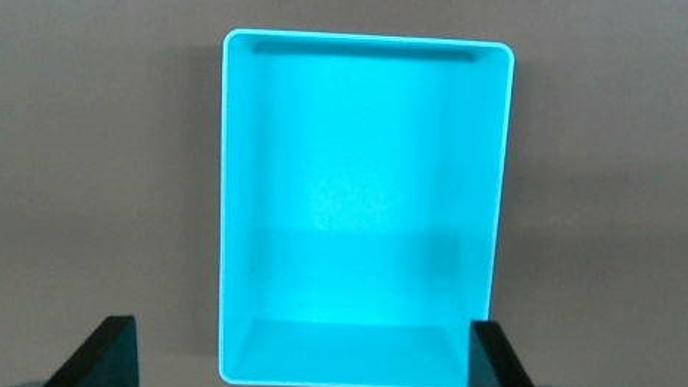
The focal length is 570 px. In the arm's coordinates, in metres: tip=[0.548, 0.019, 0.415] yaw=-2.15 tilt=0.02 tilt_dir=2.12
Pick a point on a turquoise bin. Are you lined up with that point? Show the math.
Turquoise bin: pixel (362, 142)
Where the gripper would land: (334, 135)
Error right in the image ≈ 0.027 m
Error up in the image ≈ -0.007 m
Image right, in the arm's axes = (cos(yaw), sin(yaw)) = (cos(-2.15), sin(-2.15)) = (-0.547, -0.837)
Image up, in the arm's axes = (-sin(yaw), cos(yaw)) = (0.837, -0.547)
Move = error right × image right + error up × image up = 0.027 × (-0.547, -0.837) + (-0.007) × (0.837, -0.547) = (-0.021, -0.019) m
Goal = tip + move = (0.548, 0.019) + (-0.021, -0.019) = (0.527, 0.000) m
Length of the move = √((-0.021)² + (-0.019)²) = 0.028 m
Lined up (within 0.02 m)? 0.028 ≥ 0.02, so no
